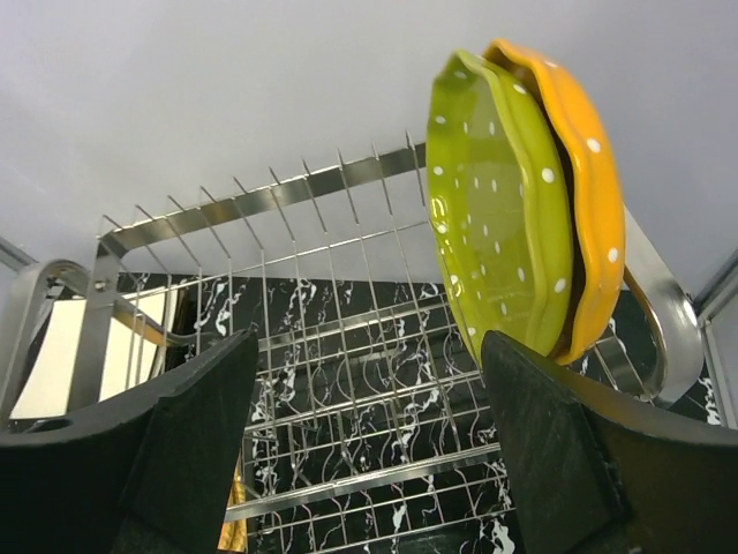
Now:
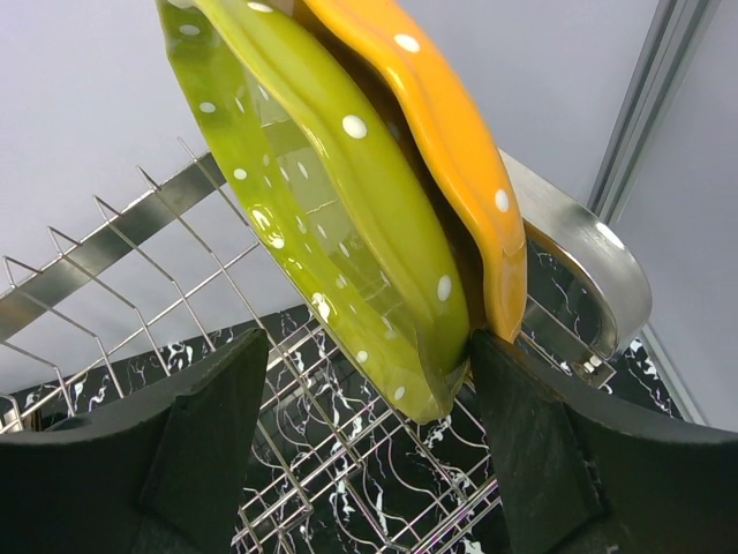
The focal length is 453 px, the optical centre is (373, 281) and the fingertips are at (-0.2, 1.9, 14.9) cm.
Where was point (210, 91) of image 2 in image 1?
[447, 110]
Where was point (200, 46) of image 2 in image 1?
[459, 84]
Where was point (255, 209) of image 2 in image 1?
[437, 198]
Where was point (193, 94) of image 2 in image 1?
[435, 107]
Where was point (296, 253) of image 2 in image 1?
[452, 241]
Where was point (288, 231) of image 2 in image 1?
[453, 223]
